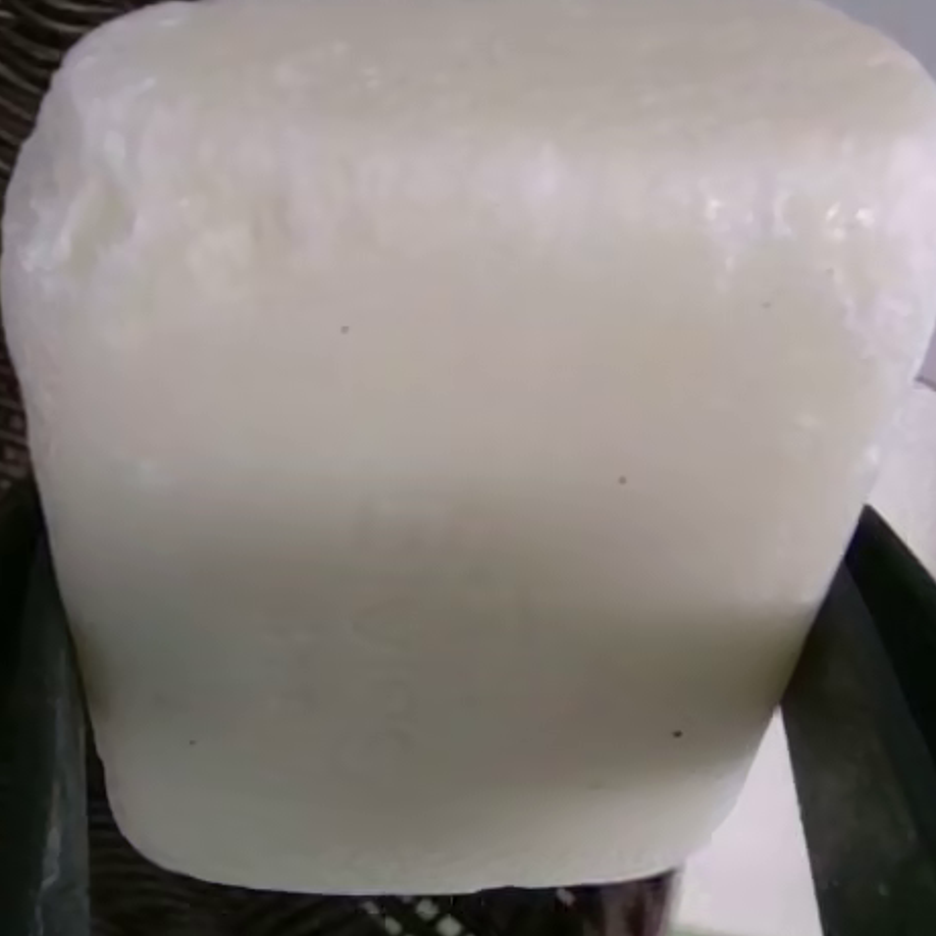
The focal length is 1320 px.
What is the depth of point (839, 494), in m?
0.09
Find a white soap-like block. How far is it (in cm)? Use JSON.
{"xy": [478, 245], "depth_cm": 7.8}
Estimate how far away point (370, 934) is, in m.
0.21
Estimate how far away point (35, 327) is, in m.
0.08
